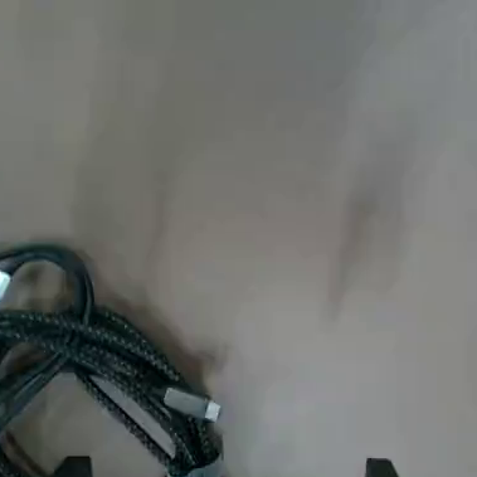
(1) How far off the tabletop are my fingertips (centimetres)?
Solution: ~8.2 cm.
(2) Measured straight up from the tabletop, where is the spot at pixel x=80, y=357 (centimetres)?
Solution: ~1.7 cm.
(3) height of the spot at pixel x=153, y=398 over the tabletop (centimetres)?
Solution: ~1.5 cm.
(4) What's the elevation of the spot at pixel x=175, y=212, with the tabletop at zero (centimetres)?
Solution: ~0.0 cm.
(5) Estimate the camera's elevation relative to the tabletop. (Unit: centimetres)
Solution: ~22.4 cm.
